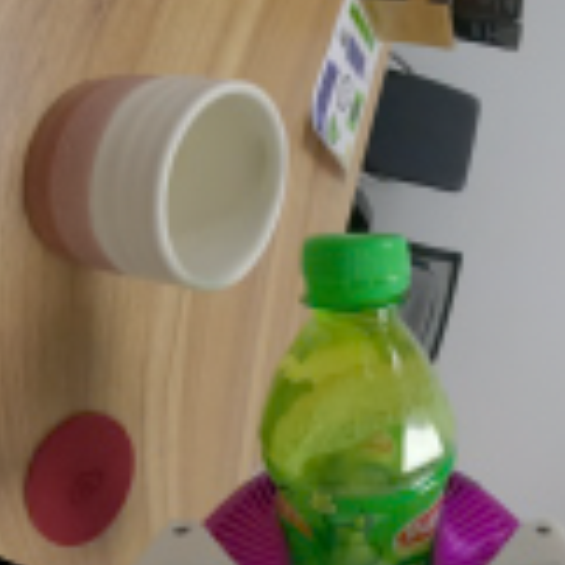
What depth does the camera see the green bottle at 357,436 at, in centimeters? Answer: 8.5 cm
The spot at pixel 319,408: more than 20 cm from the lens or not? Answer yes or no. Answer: No
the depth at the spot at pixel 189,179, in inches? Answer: 6.8 in
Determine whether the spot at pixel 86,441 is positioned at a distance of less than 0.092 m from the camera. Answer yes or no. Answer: No
